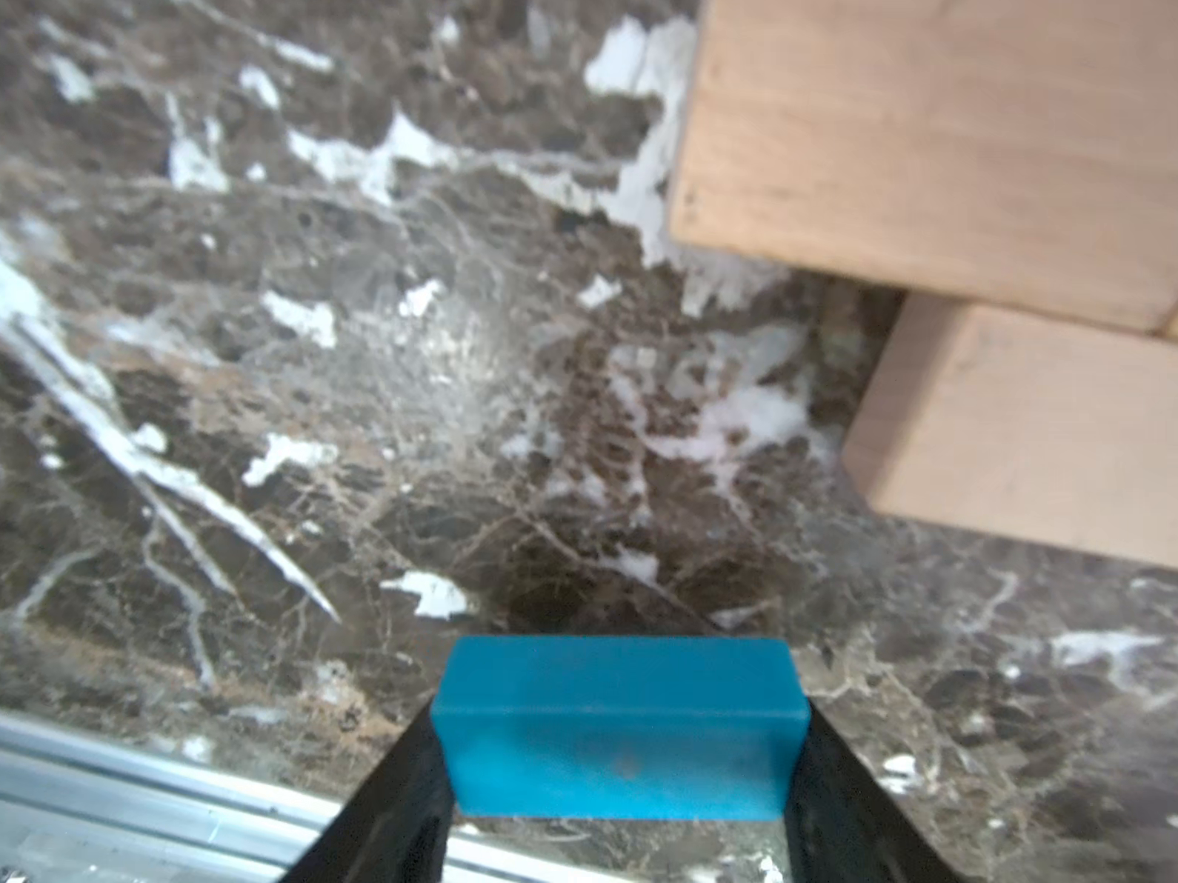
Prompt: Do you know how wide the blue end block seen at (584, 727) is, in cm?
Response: 3.1cm.

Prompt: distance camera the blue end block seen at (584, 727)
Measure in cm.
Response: 7.8cm.

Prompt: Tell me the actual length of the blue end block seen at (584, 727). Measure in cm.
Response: 6.0cm.

